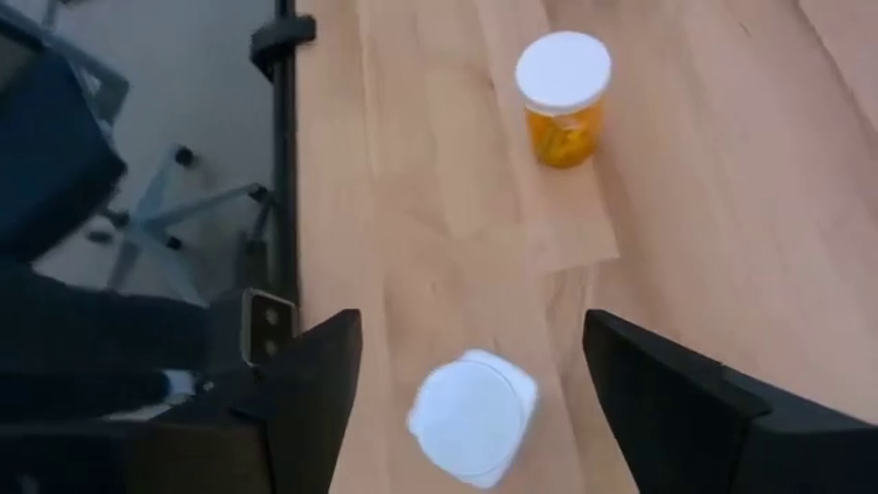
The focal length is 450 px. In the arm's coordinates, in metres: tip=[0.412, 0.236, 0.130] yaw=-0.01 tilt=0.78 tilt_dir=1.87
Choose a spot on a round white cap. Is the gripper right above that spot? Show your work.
Round white cap: at (468, 413)
Going straight down, the gripper lands at: (517, 365)
Offset right in the picture ≈ -0.016 m
Offset up in the picture ≈ -0.019 m
Picture right, in the arm's axes = (cos(yaw), sin(yaw)) = (cos(-0.01), sin(-0.01)) = (1.000, -0.010)
Picture up, in the arm's axes = (-sin(yaw), cos(yaw)) = (0.010, 1.000)
Move = offset right × picture right + offset up × picture up = -0.016 × (1.000, -0.010) + (-0.019) × (0.010, 1.000) = (-0.016, -0.019) m
New position = tip + move = (0.412, 0.236) + (-0.016, -0.019) = (0.396, 0.217) m
Length of the move = √((-0.016)² + (-0.019)²) = 0.025 m
Lined up (within 0.02 m)? 0.025 ≥ 0.02, so no
